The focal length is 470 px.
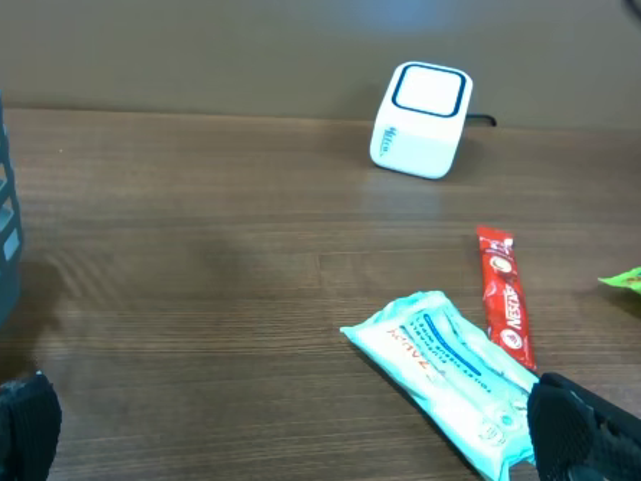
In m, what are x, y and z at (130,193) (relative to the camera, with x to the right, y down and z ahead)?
(-0.179, -0.044, 0.432)

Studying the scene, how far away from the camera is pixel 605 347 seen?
0.342 m

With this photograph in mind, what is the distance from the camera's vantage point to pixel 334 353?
311 millimetres

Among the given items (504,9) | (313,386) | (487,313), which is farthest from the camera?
(504,9)

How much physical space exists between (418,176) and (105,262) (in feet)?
1.081

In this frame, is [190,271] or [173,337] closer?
[173,337]

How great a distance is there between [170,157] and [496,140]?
41.3 centimetres

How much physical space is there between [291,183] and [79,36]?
308 millimetres

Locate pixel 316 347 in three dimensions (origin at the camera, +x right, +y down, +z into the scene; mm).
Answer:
(-3, 71, 313)

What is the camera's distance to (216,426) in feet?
0.852

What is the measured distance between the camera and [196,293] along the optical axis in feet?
1.117

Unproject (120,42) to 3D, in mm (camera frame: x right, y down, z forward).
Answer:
(-234, -231, 531)

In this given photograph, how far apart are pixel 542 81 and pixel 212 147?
444mm

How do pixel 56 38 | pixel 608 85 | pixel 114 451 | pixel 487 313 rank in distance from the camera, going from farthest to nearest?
pixel 608 85 → pixel 56 38 → pixel 487 313 → pixel 114 451

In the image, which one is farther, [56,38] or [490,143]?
[490,143]

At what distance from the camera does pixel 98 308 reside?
0.317 meters

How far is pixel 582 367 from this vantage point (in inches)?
12.78

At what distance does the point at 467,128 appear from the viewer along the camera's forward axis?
2.092ft

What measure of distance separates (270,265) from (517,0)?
1.482 ft

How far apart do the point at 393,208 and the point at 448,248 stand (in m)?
0.071

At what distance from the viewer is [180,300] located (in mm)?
332

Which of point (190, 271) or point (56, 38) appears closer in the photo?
point (190, 271)

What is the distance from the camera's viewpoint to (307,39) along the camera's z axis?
0.556m
